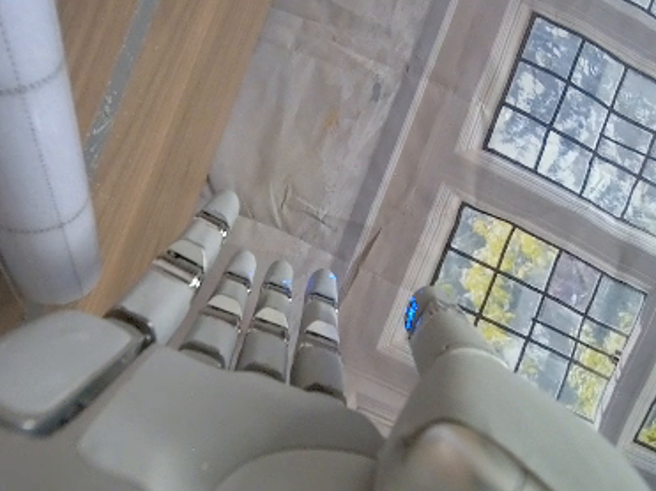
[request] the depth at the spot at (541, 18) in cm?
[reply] 52.8
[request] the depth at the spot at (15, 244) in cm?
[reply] 12.9
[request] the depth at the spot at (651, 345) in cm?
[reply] 53.9
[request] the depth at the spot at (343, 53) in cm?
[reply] 49.9
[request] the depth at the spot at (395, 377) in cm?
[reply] 47.1
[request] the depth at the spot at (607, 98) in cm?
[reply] 53.8
